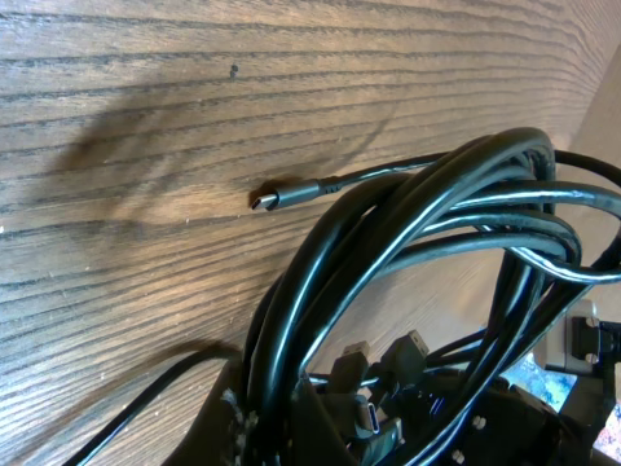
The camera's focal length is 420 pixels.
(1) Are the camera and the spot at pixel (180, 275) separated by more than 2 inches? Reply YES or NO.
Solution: YES
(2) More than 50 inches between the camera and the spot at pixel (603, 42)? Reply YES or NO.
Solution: NO
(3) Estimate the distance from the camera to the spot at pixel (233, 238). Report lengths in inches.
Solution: 6.2 inches
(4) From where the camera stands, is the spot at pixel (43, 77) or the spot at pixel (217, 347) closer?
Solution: the spot at pixel (43, 77)
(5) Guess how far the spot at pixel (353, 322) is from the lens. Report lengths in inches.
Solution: 11.9 inches
